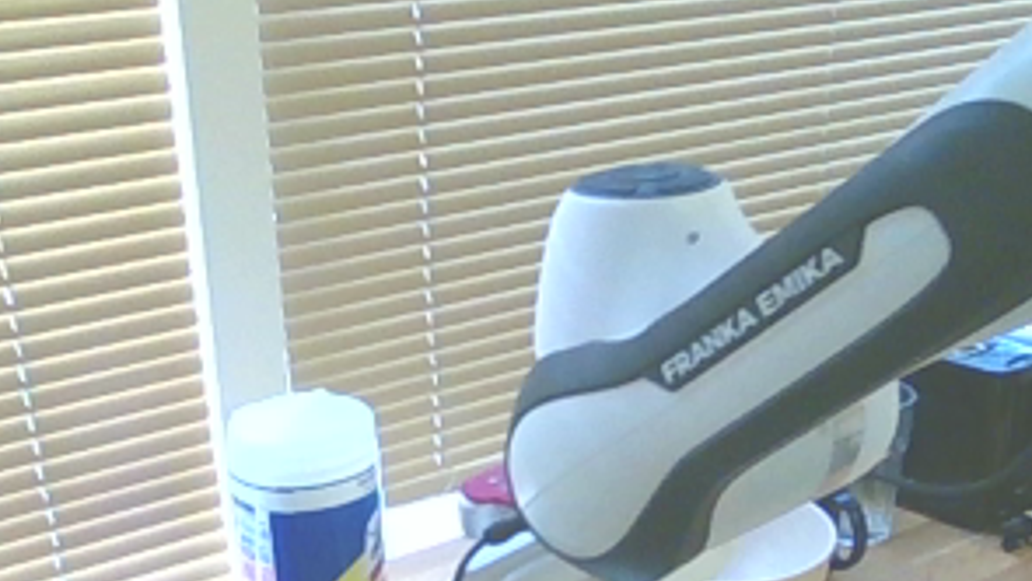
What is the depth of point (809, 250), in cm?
45.0
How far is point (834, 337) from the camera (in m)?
0.45
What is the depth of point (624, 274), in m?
0.61
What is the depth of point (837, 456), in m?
0.57
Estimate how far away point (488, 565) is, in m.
0.68
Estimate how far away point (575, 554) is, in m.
0.55
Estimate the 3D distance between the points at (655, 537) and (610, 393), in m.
0.06
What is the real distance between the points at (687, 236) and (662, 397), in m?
0.13
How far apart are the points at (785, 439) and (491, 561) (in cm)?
22.5
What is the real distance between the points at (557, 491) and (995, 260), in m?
0.19
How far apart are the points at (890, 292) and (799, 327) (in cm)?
3.3
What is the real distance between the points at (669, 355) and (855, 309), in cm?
7.3
